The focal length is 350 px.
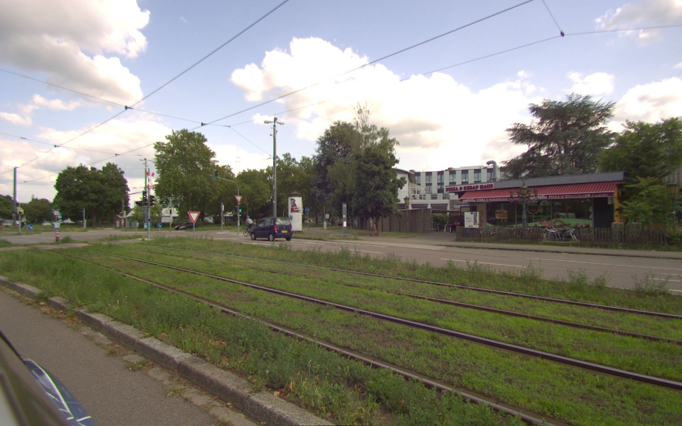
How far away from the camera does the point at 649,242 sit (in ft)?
56.2

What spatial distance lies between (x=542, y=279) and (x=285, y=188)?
5424cm

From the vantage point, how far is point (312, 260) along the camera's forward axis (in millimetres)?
12198

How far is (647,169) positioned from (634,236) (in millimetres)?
4670

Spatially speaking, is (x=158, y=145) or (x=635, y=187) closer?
(x=635, y=187)

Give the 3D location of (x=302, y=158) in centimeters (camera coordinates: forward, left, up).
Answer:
(7273, 673, 1057)

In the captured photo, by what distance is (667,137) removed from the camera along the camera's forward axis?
791 inches

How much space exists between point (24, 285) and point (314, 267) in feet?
22.1

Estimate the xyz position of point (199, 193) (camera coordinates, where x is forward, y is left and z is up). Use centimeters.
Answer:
(6351, 2443, 324)

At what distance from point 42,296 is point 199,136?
66.2m

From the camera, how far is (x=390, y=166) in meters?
32.2

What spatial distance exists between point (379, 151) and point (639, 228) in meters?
20.9

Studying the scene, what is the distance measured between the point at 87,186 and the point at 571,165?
78888mm

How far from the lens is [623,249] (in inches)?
699

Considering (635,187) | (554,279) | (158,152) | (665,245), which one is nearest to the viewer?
(554,279)

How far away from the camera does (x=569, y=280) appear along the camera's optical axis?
757 centimetres

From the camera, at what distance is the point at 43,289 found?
647 centimetres

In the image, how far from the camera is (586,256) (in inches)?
598

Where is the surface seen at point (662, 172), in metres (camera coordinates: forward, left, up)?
(19.53, -18.03, 2.09)

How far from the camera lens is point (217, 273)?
380 inches

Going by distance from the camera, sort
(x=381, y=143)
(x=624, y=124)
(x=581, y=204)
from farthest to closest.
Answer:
(x=381, y=143), (x=581, y=204), (x=624, y=124)

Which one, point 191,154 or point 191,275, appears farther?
point 191,154

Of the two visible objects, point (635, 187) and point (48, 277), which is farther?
point (635, 187)
